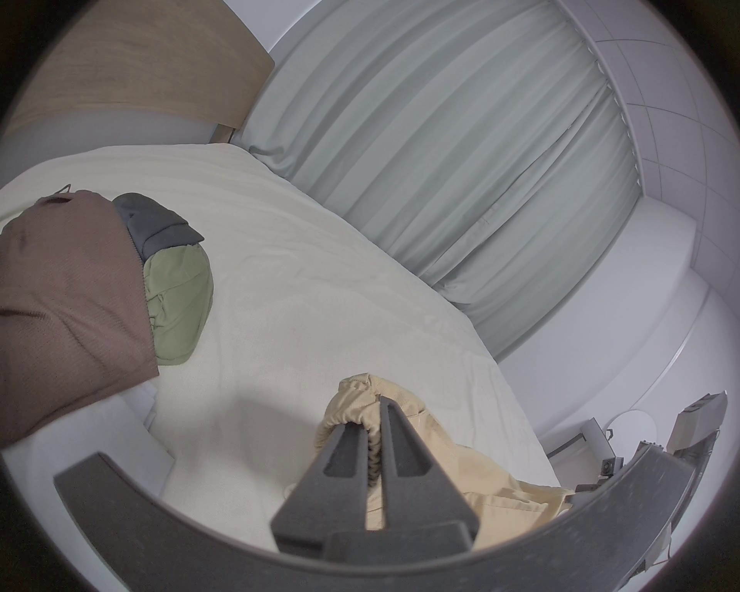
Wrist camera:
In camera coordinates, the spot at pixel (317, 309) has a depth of 35.7 cm.
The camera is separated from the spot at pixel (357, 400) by 7.7 cm.
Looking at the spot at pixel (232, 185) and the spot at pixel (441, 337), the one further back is the spot at pixel (441, 337).
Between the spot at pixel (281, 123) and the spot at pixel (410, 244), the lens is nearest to the spot at pixel (281, 123).
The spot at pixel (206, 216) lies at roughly 30.4 cm from the camera.
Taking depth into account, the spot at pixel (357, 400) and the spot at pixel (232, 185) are 65.5 cm apart.
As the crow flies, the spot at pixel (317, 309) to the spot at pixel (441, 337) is 51.6 cm.
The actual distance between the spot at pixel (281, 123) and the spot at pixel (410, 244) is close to 97.5 cm.
